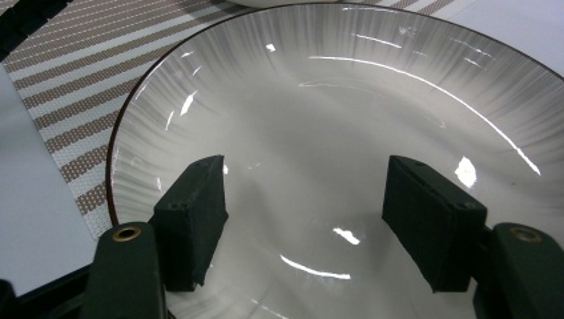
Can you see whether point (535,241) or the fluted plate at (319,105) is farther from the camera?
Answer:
fluted plate at (319,105)
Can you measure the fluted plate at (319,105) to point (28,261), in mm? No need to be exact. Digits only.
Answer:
142
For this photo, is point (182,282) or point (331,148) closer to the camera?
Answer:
point (182,282)
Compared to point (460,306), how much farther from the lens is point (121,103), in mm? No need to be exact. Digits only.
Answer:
89
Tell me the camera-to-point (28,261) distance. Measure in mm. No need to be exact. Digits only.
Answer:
112
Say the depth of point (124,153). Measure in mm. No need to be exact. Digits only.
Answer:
98
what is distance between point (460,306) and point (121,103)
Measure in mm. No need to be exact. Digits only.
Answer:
185
